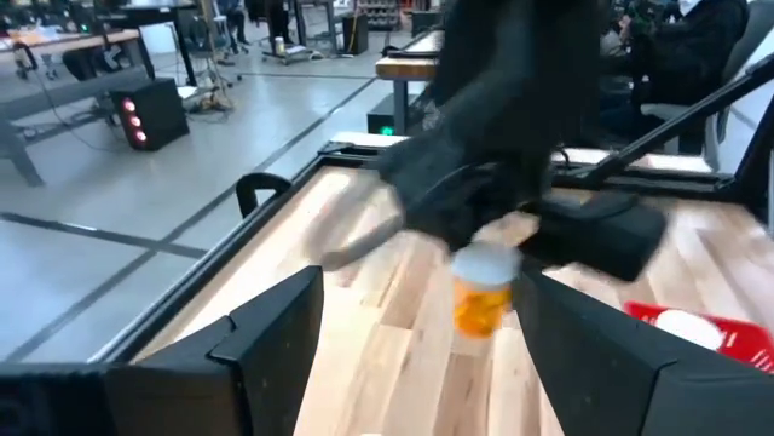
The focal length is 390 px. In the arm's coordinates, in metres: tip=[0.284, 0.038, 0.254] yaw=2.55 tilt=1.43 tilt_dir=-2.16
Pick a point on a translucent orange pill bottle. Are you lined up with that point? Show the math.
Translucent orange pill bottle: at (485, 264)
Going straight down, the gripper lands: below the picture
Offset right in the picture ≈ 0.034 m
Offset up in the picture ≈ 0.070 m
Picture right, in the arm's axes = (cos(yaw), sin(yaw)) = (cos(2.55), sin(2.55)) = (-0.830, 0.558)
Picture up, in the arm's axes = (-sin(yaw), cos(yaw)) = (-0.558, -0.830)
Move = offset right * picture right + offset up * picture up = 0.034 * (-0.830, 0.558) + 0.070 * (-0.558, -0.830) = (-0.067, -0.039) m
Target = tip + move = (0.284, 0.038) + (-0.067, -0.039) = (0.217, -0.001) m
Distance to move = sqrt((-0.067)^2 + (-0.039)^2) = 0.078 m
Lined up (within 0.02 m)? 0.078 >= 0.02, so no
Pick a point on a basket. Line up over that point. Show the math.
Basket: at (747, 344)
Going straight down, the gripper lands: below the picture
Offset right in the picture ≈ 0.301 m
Offset up in the picture ≈ 0.166 m
Picture right, in the arm's axes = (cos(yaw), sin(yaw)) = (cos(2.55), sin(2.55)) = (-0.830, 0.558)
Picture up, in the arm's axes = (-sin(yaw), cos(yaw)) = (-0.558, -0.830)
Move = offset right * picture right + offset up * picture up = 0.301 * (-0.830, 0.558) + 0.166 * (-0.558, -0.830) = (-0.342, 0.030) m
Target = tip + move = (0.284, 0.038) + (-0.342, 0.030) = (-0.058, 0.068) m
Distance to move = sqrt((-0.342)^2 + 0.030^2) = 0.343 m
Lined up already (within 0.02 m)? 0.343 >= 0.02, so no
